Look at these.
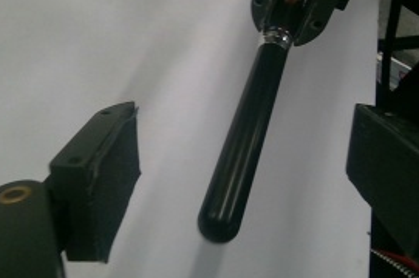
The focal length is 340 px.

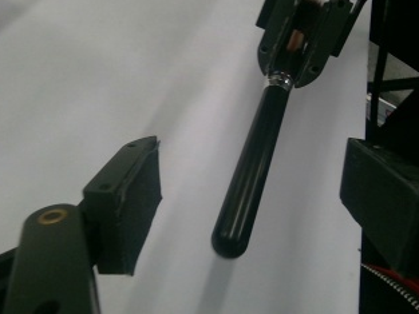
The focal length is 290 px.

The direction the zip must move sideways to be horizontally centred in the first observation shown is left.
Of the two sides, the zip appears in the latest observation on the right.
